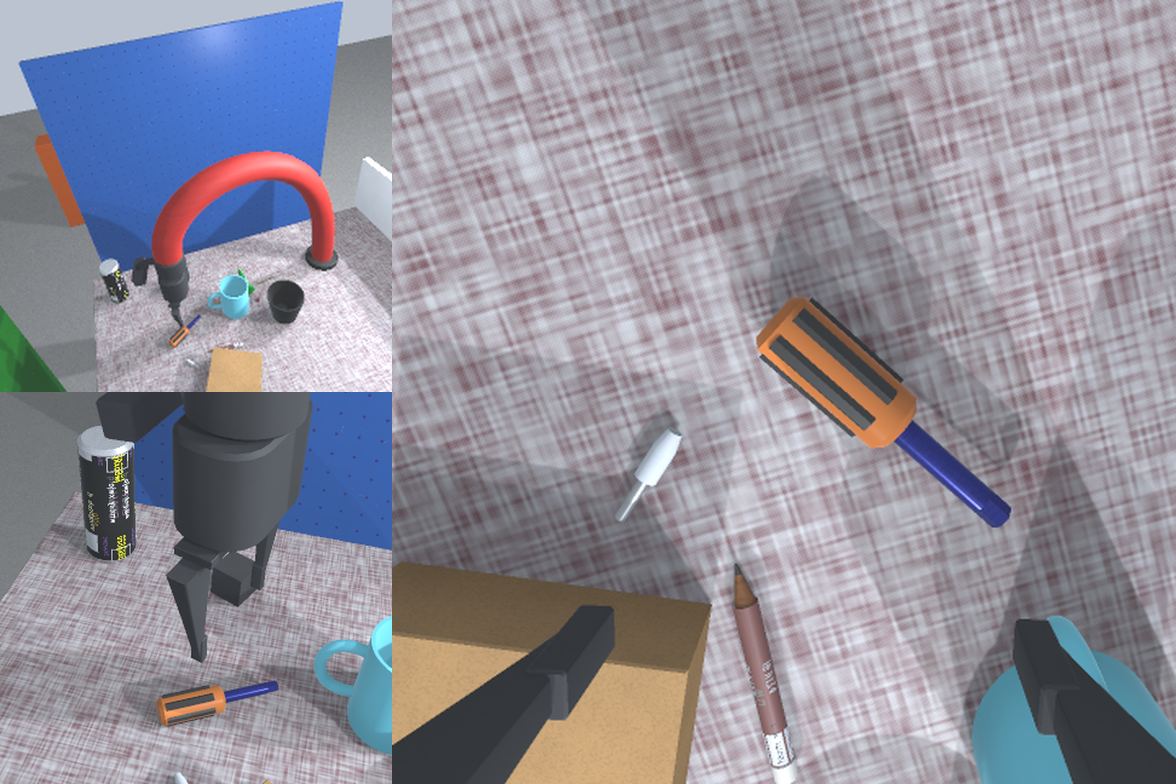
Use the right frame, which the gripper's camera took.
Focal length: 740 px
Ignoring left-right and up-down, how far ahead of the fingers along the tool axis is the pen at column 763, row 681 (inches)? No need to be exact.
5 in.
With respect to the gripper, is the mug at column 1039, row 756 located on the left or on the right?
Right.
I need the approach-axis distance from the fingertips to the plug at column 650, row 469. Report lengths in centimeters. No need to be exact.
12 cm ahead.
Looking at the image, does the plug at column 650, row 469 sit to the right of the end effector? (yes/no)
No.
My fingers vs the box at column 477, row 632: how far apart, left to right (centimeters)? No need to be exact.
Probably 11 cm to the left.
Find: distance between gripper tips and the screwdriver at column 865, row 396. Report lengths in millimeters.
The gap is 110 mm.
